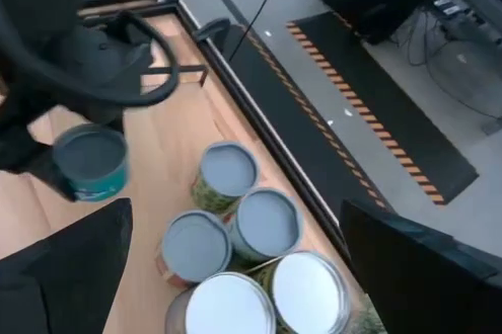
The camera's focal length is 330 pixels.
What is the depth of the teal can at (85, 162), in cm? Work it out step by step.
True size ~ 5.7 cm
Edges: (56, 164), (127, 160)
Apparent size = sqrt((127 - 56)**2 + (164 - 160)**2) = 71 px
Depth = focal length * true size / apparent size = 330 * 5.7 / 71 = 26.5 cm
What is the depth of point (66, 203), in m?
0.479
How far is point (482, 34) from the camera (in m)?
2.250
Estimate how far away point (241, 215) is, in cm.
29.6
